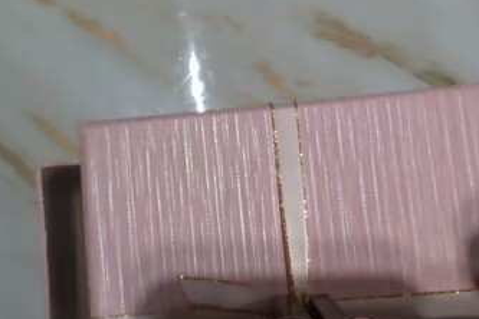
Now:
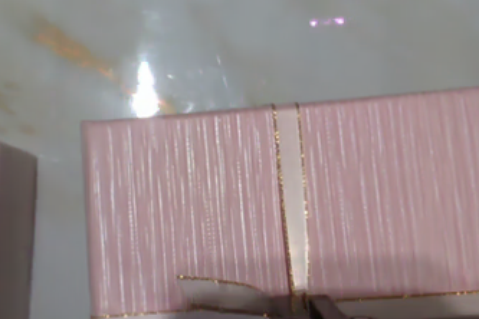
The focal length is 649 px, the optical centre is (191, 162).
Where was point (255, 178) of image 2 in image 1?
moved
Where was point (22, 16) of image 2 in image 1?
[304, 14]
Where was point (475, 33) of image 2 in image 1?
out of view
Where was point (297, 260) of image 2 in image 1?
moved
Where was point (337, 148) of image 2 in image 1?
moved
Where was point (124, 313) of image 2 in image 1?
moved
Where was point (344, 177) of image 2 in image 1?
moved
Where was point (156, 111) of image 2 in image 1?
hidden
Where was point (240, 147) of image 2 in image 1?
moved
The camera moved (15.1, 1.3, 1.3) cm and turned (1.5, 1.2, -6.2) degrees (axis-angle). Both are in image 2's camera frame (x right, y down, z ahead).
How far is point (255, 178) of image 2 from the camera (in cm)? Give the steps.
Match in image 1: it moved, so can't triangulate
Depth by eye ≈ 17.3 cm
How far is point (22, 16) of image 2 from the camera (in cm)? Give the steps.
Match in image 1: (304, 14)
Lens distortion: small
Without the rotation = (304, 14) rotated by (-1.5, -1.2, 6.2) degrees = (304, 44)
Shift in x = 304 - 22 = 282 px
Pixels from centre = 304 - 191 = 113 px
Depth = (focal length * move right - pixels from centre * move ahead) / shift = (649 * 15.1 - 113 * 1.3) / 282 = (9799.9 - 146.9) / 282 = 9653 / 282 = 34.2 cm
